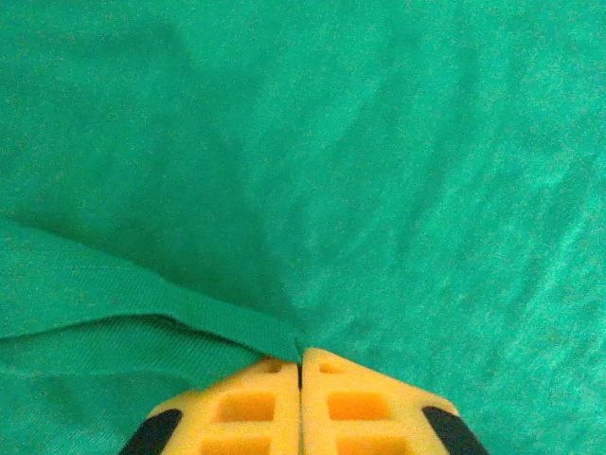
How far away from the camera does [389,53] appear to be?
12.9cm

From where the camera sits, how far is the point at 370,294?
134 mm

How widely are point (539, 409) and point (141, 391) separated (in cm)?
16.2

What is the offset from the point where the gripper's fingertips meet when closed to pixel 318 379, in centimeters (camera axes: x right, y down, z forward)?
(0.3, -0.5, -2.0)

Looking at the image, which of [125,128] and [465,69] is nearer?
[125,128]

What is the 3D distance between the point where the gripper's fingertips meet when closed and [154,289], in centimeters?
4.3

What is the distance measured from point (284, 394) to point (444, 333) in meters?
0.10

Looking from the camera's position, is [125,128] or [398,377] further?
[398,377]

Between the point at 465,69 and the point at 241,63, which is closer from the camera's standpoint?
the point at 241,63

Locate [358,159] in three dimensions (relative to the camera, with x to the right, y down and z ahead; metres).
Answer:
(0.021, -0.024, 0.129)

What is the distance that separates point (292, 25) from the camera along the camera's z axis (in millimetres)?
120

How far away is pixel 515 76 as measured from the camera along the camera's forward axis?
0.14 meters

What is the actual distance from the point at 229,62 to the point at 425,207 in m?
0.08

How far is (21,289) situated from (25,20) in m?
0.07

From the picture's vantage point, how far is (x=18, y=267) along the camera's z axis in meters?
0.10

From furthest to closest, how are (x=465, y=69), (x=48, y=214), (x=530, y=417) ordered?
(x=530, y=417) → (x=465, y=69) → (x=48, y=214)

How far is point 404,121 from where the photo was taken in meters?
0.13

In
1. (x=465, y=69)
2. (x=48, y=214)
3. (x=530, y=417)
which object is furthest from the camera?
(x=530, y=417)

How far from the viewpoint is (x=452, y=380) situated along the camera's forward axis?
0.479 ft

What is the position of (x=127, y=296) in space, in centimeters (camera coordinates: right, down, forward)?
(-4.4, 1.7, 9.5)

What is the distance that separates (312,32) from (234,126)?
0.04m

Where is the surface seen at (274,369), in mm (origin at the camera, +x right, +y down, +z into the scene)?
(-5, 30, 80)

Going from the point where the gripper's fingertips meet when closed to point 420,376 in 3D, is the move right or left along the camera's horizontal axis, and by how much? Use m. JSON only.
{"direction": "right", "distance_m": 0.047}

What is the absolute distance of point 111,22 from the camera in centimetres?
10.6

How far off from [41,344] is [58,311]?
0.036ft

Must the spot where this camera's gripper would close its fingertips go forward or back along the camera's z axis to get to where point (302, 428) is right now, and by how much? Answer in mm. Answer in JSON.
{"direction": "back", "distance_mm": 31}

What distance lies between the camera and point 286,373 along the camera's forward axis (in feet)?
0.25
